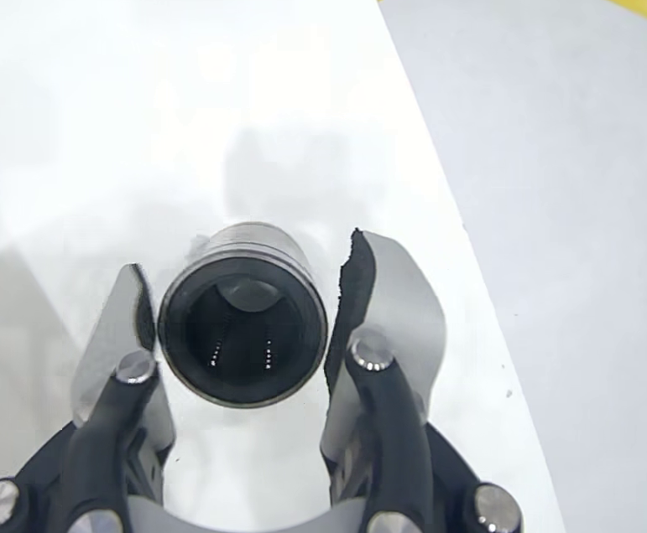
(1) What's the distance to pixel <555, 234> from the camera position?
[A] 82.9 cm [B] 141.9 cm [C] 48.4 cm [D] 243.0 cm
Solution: A
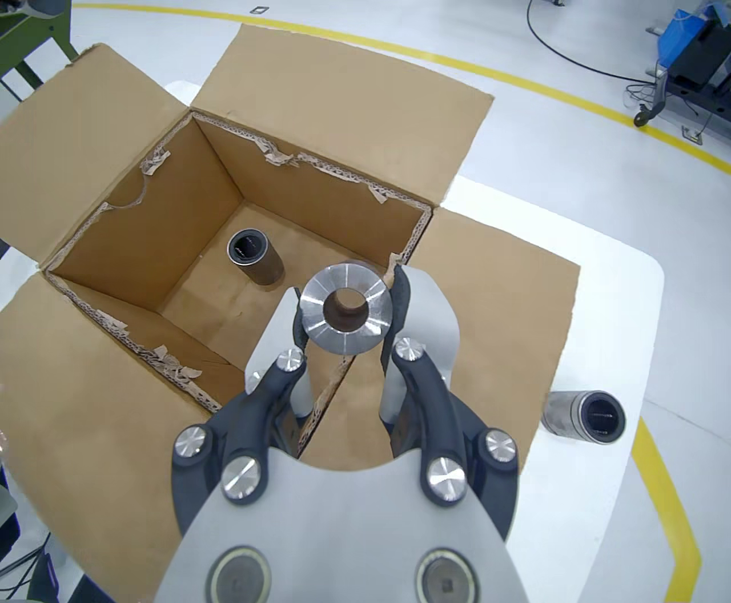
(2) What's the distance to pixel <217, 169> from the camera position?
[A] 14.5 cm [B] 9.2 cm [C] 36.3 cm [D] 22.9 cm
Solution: C
